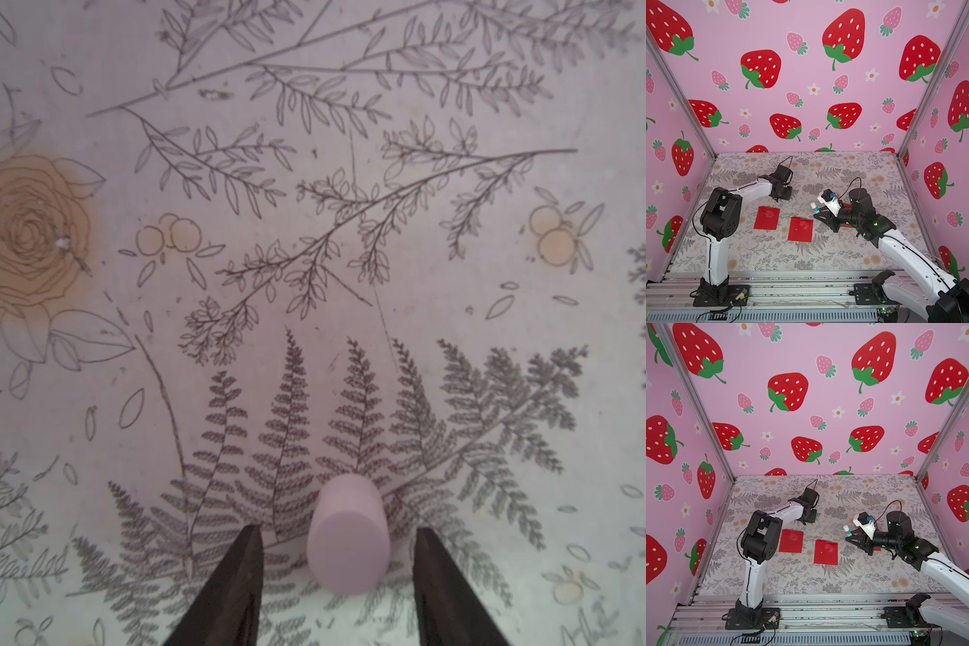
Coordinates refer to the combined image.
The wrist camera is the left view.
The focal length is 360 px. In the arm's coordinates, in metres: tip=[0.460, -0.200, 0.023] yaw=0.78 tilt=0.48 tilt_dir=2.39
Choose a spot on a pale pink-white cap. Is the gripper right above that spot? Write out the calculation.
Pale pink-white cap: pixel (348, 536)
Where the gripper would land: (347, 540)
Gap right in the picture ≈ 0.000 m
Gap up in the picture ≈ 0.007 m
Picture right, in the arm's axes = (cos(yaw), sin(yaw)) = (cos(0.78), sin(0.78)) = (0.711, 0.703)
Picture up, in the arm's axes = (-sin(yaw), cos(yaw)) = (-0.703, 0.711)
Move = gap right × picture right + gap up × picture up = 0.000 × (0.711, 0.703) + 0.007 × (-0.703, 0.711) = (-0.005, 0.005) m
Goal = tip + move = (0.460, -0.200) + (-0.005, 0.005) = (0.455, -0.195) m
Distance to move = √((-0.005)² + 0.005²) = 0.007 m
Lined up (within 0.02 m)? 0.007 < 0.02, so yes
